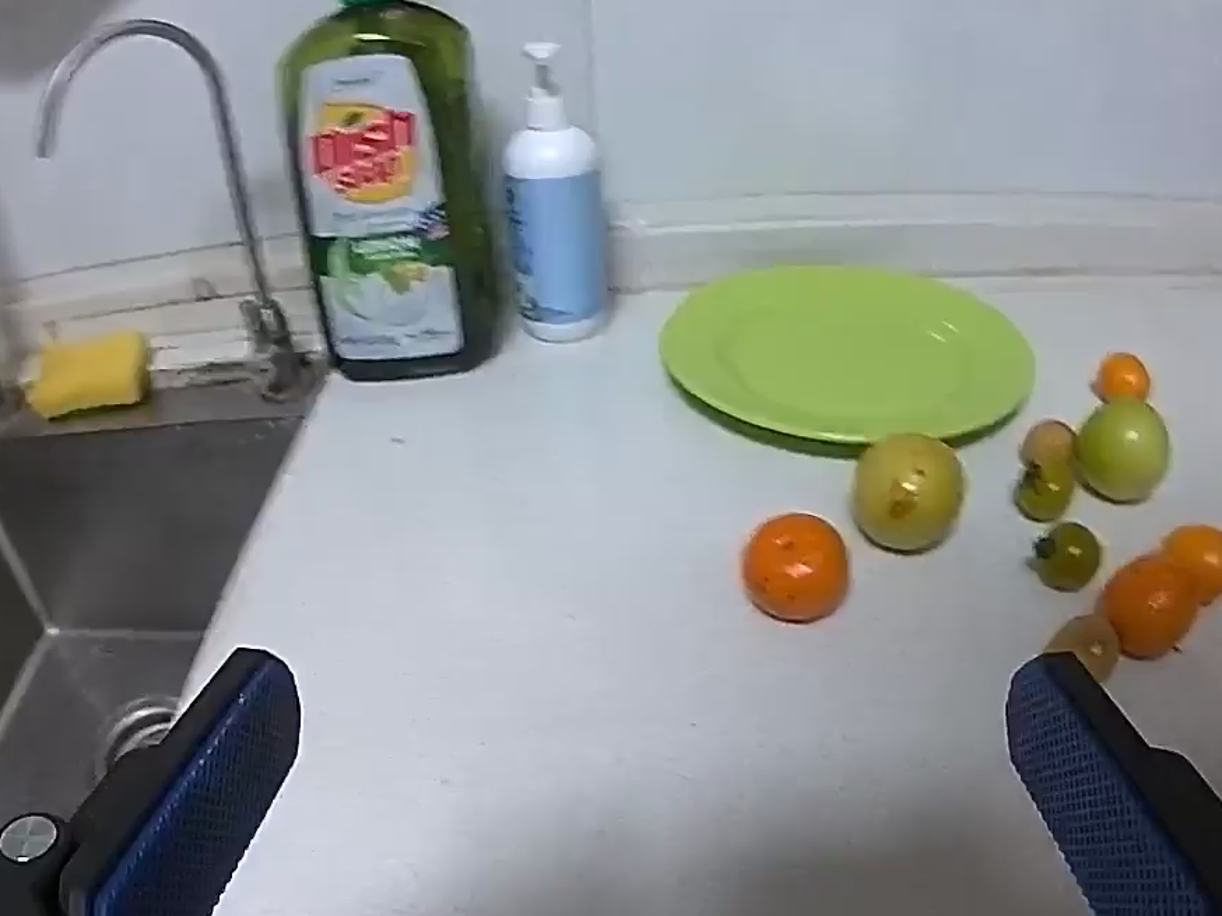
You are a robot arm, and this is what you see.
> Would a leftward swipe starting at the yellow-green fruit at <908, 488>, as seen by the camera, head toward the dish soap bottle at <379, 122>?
yes
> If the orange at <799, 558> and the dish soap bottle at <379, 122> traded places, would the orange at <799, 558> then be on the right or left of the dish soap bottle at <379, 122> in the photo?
left
